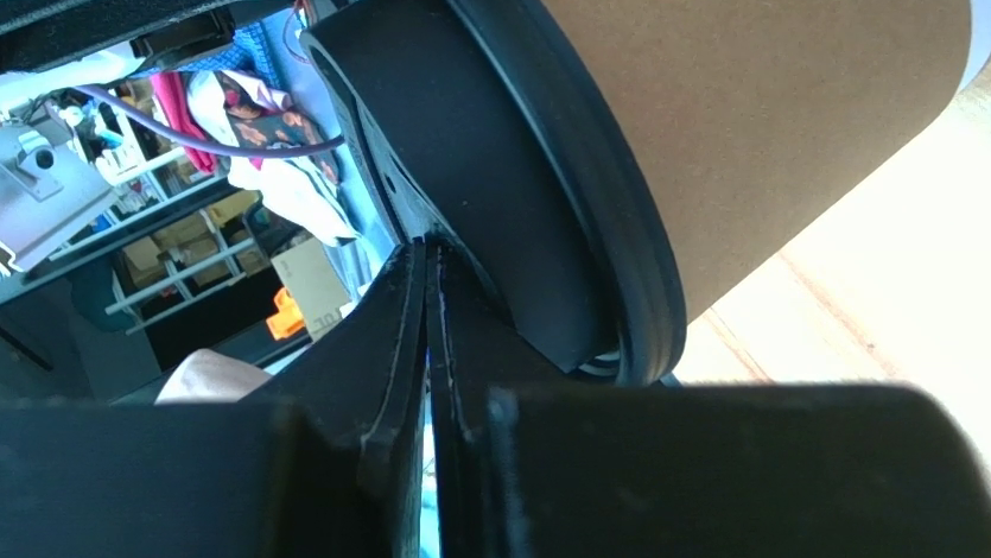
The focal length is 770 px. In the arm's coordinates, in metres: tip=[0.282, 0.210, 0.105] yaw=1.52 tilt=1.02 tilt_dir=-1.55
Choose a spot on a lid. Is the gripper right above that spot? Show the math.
Lid: at (525, 140)
Where the gripper would land: (804, 58)
Error right in the image: about 0.015 m (measured parallel to the ground, though from here the point appears left of the landing spot)
Error up in the image: about 0.050 m (measured parallel to the ground, though from here the point appears below the landing spot)
Image right, in the arm's axes = (cos(yaw), sin(yaw)) = (cos(1.52), sin(1.52)) = (0.051, 0.999)
Image up, in the arm's axes = (-sin(yaw), cos(yaw)) = (-0.999, 0.051)
Move = error right * image right + error up * image up = 0.015 * (0.051, 0.999) + 0.050 * (-0.999, 0.051) = (-0.049, 0.018) m
New position = tip + move = (0.282, 0.210) + (-0.049, 0.018) = (0.233, 0.228) m
Distance to move = sqrt((-0.049)^2 + 0.018^2) = 0.052 m
Lined up (within 0.02 m)? 0.052 >= 0.02, so no
